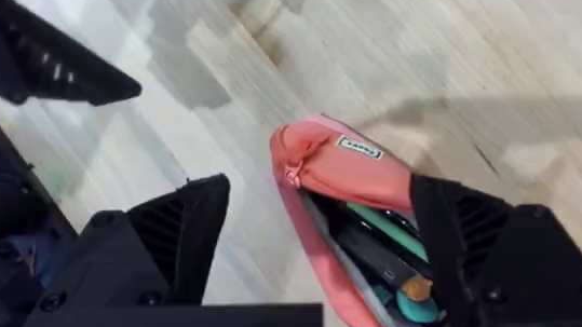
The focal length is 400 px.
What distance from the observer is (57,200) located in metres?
0.452

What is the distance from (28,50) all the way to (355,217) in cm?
24.1

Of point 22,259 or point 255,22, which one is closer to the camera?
point 255,22

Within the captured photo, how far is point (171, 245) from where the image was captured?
0.467ft

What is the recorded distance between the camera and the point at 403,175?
28.1 cm

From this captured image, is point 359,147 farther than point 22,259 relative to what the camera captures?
No

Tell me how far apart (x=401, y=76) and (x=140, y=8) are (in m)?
0.261

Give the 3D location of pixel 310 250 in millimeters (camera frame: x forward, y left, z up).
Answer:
(290, -15, -64)

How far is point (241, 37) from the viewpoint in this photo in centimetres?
36.7

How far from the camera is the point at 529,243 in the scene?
0.400ft

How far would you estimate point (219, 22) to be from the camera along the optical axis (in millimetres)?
372

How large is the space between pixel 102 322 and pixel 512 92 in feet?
1.035

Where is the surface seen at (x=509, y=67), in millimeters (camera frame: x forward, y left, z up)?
(302, -173, 77)

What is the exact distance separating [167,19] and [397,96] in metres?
0.232

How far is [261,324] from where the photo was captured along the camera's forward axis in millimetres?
98

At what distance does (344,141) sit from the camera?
0.310m

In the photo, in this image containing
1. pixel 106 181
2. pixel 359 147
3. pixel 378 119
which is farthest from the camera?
pixel 106 181

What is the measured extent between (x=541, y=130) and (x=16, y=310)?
0.564 m

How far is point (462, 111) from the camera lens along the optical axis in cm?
31.6

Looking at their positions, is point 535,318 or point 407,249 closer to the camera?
point 535,318

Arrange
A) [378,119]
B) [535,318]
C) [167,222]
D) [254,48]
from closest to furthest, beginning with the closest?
[535,318], [167,222], [378,119], [254,48]

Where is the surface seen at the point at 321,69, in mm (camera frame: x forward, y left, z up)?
(348, -27, 83)

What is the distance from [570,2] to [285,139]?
24.1cm
